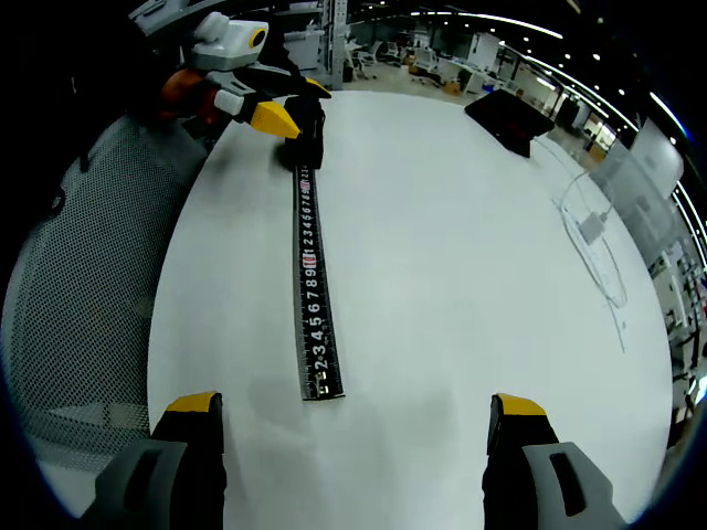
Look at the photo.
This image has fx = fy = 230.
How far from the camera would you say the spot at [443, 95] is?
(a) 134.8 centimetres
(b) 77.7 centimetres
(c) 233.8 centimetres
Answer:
c
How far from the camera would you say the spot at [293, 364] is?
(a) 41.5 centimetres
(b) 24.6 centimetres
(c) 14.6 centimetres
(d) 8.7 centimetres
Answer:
c
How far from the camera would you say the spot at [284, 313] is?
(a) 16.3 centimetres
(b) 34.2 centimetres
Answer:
a
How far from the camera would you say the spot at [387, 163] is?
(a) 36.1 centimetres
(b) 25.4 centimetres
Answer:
b
